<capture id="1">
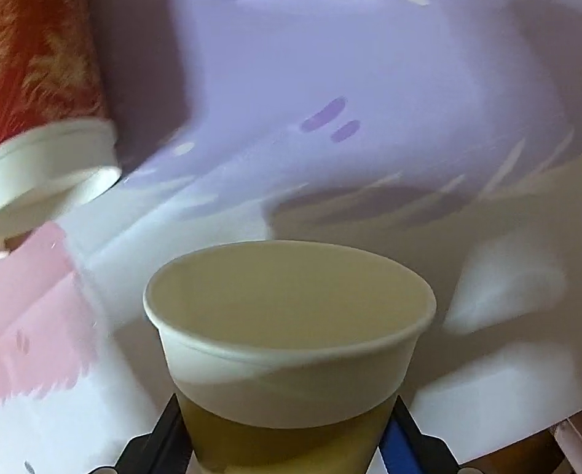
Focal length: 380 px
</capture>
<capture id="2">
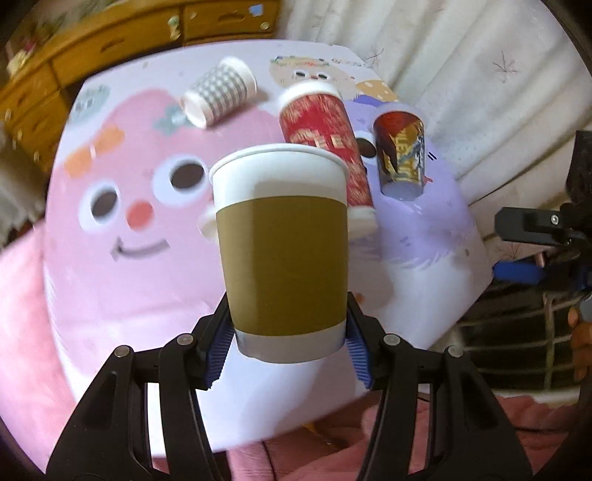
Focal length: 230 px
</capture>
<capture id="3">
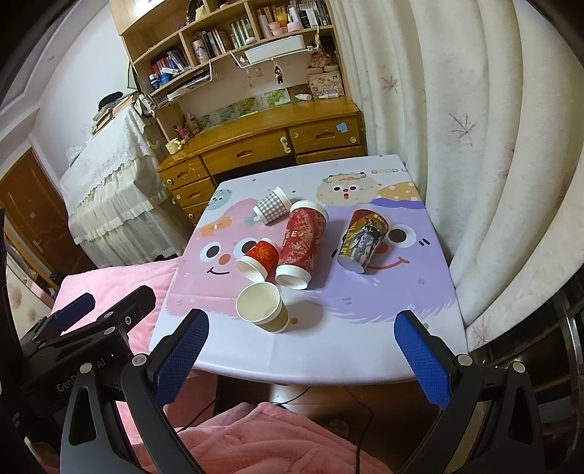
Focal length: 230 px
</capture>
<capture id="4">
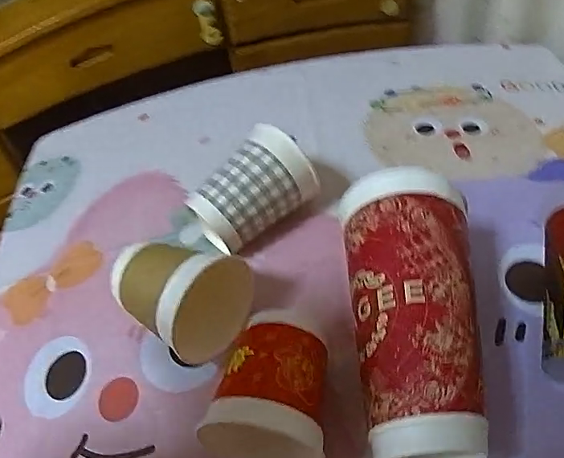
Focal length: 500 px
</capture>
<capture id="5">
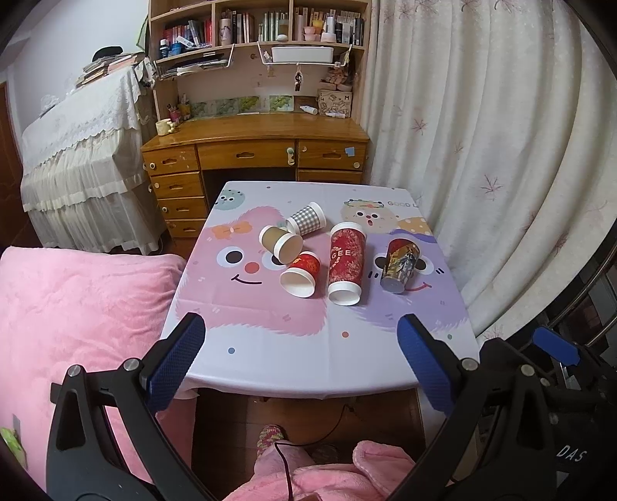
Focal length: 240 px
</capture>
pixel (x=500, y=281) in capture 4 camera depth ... 33 cm
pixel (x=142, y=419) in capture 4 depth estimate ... 29 cm
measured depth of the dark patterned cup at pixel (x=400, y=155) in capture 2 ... 26 cm
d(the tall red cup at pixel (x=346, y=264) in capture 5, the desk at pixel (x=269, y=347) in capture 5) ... 24 cm
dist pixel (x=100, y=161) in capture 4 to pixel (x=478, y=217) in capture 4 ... 36 cm
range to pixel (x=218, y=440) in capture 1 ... 8 cm
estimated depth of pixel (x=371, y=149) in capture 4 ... 44 cm
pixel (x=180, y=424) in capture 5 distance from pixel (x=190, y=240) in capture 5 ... 141 cm
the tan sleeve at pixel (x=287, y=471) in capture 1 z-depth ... 7 cm
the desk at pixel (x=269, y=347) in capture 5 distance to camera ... 43 cm
